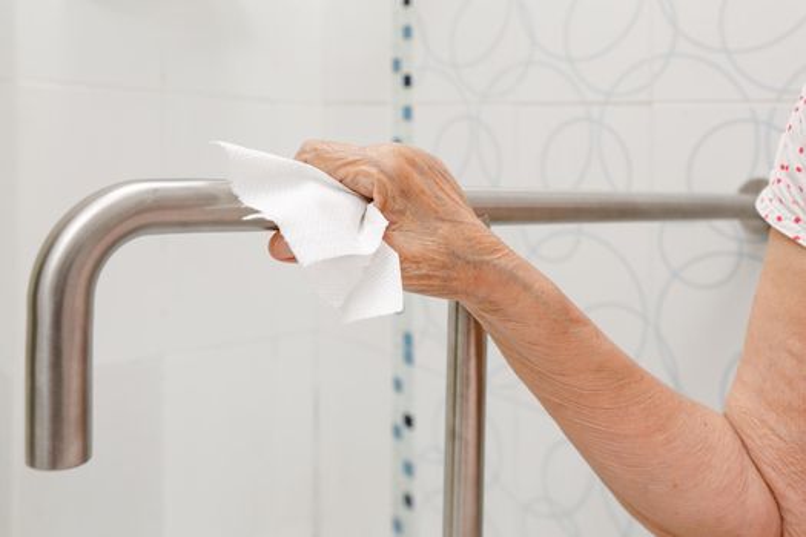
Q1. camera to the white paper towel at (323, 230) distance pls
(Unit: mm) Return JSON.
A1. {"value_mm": 664}

